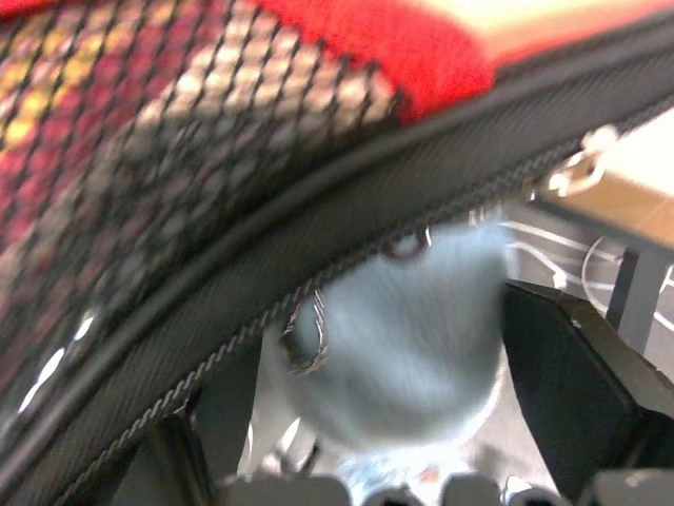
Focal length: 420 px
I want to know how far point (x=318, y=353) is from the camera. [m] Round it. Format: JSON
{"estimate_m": 0.09}
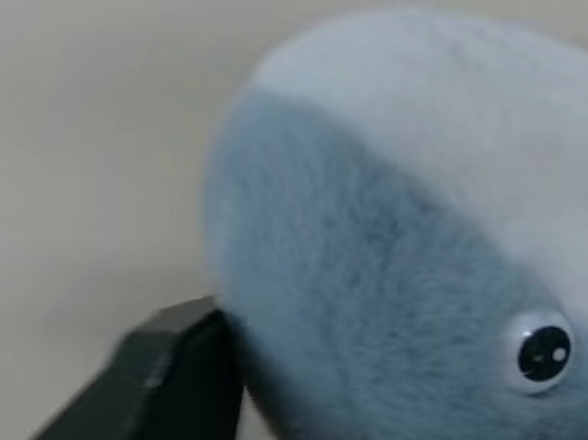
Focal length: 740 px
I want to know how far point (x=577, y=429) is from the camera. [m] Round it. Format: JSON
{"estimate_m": 0.07}
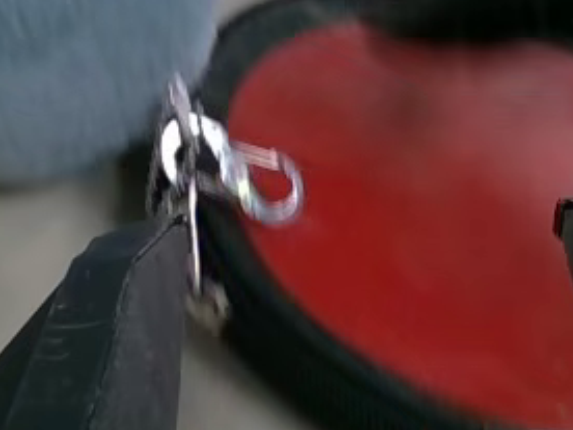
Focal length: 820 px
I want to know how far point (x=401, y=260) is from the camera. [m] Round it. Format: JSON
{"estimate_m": 0.18}
